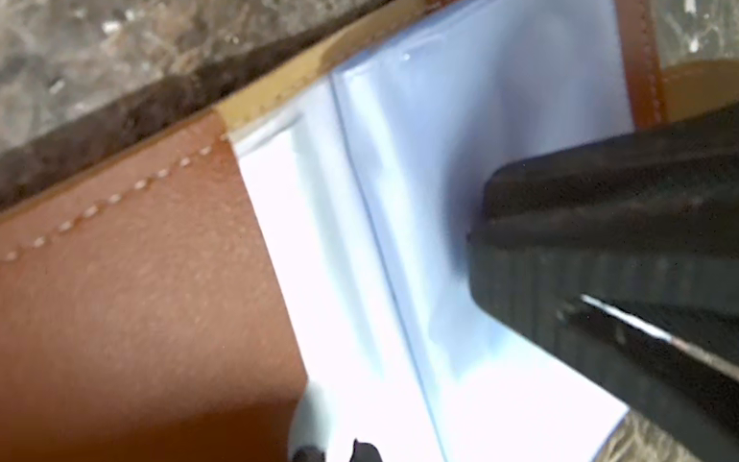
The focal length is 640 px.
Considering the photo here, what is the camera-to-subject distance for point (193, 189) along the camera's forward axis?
8.4cm

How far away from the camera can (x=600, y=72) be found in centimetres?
13.2

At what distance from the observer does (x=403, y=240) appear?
0.11 meters

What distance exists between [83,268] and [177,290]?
0.01m

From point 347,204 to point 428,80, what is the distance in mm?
23

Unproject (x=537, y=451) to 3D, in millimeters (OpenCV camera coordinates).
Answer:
(33, 40, 142)

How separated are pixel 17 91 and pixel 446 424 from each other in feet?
0.29

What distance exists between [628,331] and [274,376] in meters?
0.05

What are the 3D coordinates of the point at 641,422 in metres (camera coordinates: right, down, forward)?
(0.069, 0.044, 0.182)

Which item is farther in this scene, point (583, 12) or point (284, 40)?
point (583, 12)

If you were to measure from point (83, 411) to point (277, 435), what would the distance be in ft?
0.10

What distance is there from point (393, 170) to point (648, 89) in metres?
0.07

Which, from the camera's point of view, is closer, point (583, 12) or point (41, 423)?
point (41, 423)

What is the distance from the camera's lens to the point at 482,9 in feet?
0.36

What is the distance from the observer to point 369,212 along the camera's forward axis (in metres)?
0.10

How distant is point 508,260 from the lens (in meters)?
0.10

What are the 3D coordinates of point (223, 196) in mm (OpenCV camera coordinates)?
(-20, -5, 87)

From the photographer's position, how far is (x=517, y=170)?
0.358 feet

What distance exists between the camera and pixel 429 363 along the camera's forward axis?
0.12m

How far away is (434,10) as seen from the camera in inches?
4.15
